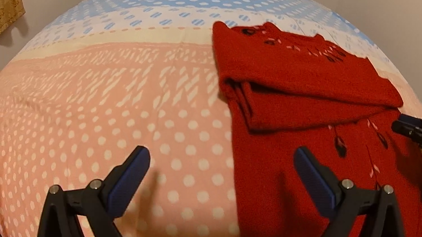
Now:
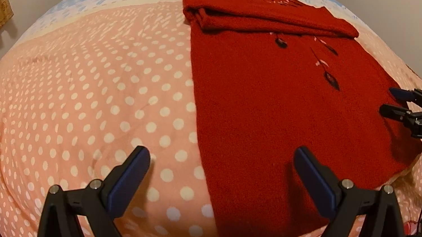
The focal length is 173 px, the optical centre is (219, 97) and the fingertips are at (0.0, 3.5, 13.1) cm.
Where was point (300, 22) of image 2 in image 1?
[356, 98]
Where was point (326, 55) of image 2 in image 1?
[378, 153]
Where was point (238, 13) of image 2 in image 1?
[292, 90]
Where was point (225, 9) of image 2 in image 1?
[275, 84]
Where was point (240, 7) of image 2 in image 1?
[291, 76]
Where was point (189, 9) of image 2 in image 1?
[227, 80]
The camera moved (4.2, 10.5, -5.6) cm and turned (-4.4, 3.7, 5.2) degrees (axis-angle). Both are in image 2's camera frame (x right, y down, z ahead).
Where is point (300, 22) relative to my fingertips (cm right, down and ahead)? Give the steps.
Same point in image 1: (356, 98)
Lens distortion: too large to triangulate
Depth by eye ≈ 26.6 cm
Right of the camera ≈ 14.6 cm
Down from the camera ≈ -13.7 cm
Offset = (right, down, depth) - fingertips = (14.6, -13.7, 26.6) - (0.0, 3.5, 13.1) = (14.6, -17.2, 13.5) cm
Between the fingers? no
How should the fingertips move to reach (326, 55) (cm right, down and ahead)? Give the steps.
Same point in image 1: (378, 153)
Lens distortion: too large to triangulate
Depth by eye ≈ 21.7 cm
Right of the camera ≈ 15.9 cm
Down from the camera ≈ -6.3 cm
Offset = (right, down, depth) - fingertips = (15.9, -6.3, 21.7) - (0.0, 3.5, 13.1) = (15.9, -9.8, 8.6) cm
Between the fingers? no
